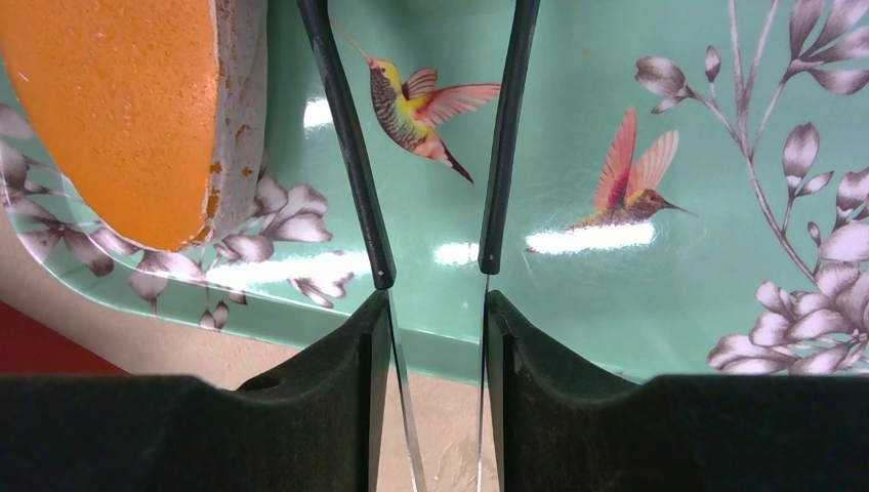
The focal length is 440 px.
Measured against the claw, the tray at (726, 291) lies right.
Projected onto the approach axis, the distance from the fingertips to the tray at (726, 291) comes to 3 cm.
